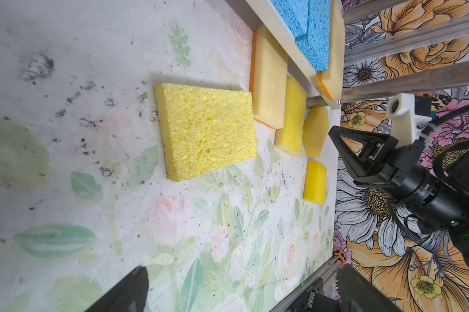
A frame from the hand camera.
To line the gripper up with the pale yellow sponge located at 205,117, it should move 3 cm left and 4 cm up.
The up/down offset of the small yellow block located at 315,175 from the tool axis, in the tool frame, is 12 cm down.
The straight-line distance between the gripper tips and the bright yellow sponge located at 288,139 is 26 cm.
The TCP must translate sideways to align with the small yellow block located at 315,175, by 16 cm right.
